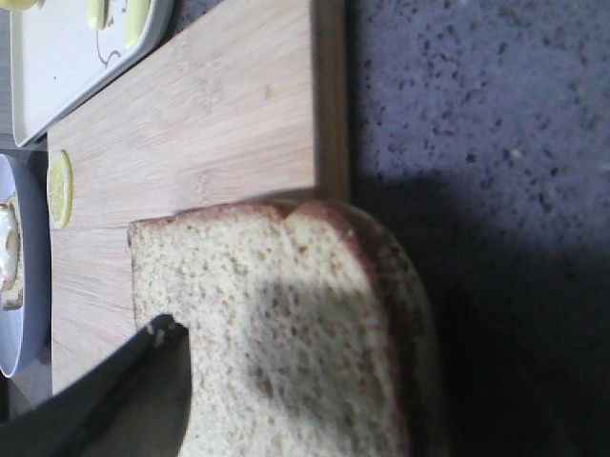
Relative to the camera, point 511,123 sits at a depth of 11.8 centimeters.
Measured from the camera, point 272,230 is 13.3 centimeters away.
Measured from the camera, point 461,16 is 12.8 centimeters away.
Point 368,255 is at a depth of 11.0 centimeters.
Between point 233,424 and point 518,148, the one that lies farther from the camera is point 233,424.
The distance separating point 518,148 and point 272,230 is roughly 6.7 centimeters.
